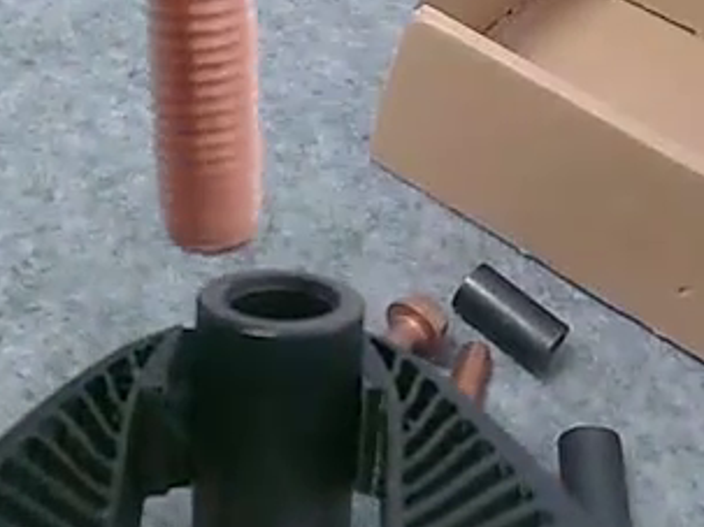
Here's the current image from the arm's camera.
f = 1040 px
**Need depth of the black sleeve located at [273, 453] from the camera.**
12.3 cm

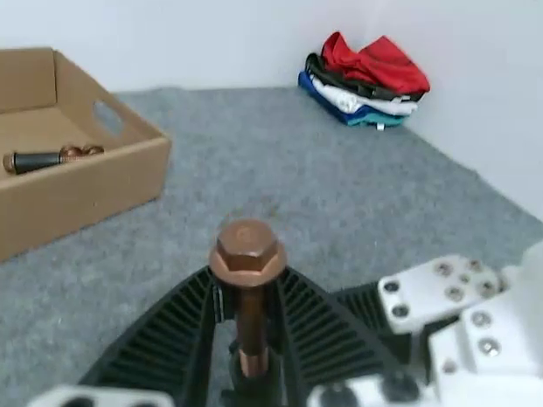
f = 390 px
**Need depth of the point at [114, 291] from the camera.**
28.9 cm

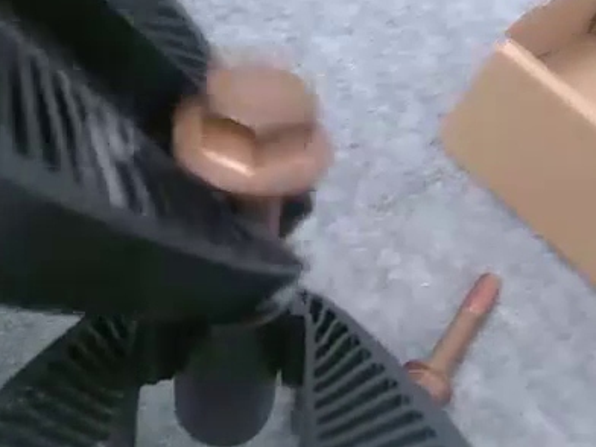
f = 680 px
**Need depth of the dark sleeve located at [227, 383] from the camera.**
12.4 cm

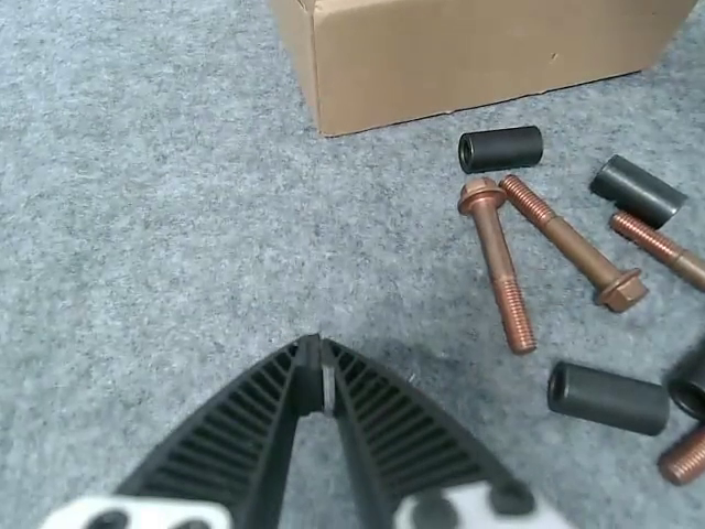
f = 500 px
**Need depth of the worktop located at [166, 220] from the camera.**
21.9 cm

